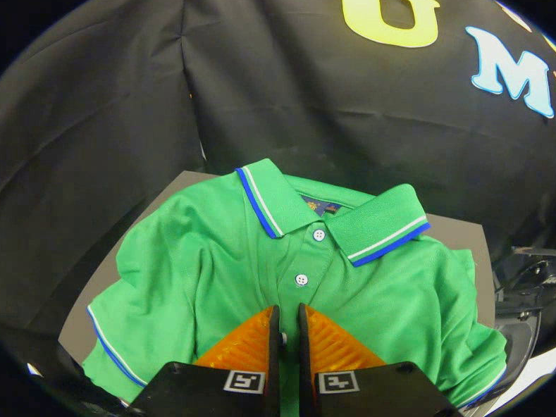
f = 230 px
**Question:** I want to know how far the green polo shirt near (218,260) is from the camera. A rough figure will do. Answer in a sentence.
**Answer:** From the viewpoint of this photo, the green polo shirt near (218,260) is 7 in away.

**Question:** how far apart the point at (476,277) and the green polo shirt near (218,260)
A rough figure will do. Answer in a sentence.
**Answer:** The estimated distance from the green polo shirt near (218,260) to the point at (476,277) is 9 in.

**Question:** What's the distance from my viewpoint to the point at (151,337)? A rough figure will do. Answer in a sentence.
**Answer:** The point at (151,337) lies at roughly 5 in from the camera.

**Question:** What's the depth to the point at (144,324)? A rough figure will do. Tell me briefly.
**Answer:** The point at (144,324) sits 5 in from the camera.

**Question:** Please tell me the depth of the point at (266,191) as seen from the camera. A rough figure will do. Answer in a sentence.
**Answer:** The distance from the camera to the point at (266,191) is 8 in.

